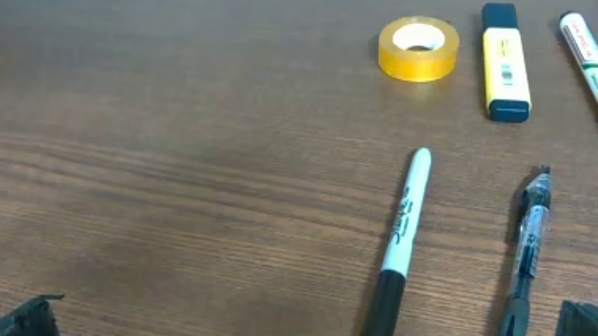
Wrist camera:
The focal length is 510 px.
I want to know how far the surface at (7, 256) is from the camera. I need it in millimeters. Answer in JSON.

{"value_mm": 277}

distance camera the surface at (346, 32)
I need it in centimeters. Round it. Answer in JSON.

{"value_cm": 40}

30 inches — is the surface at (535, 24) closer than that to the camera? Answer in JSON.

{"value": true}

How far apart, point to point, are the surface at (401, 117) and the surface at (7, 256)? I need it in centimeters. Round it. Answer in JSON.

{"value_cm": 24}

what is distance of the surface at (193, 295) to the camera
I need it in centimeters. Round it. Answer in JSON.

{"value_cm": 25}

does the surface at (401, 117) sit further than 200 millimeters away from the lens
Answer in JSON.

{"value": true}

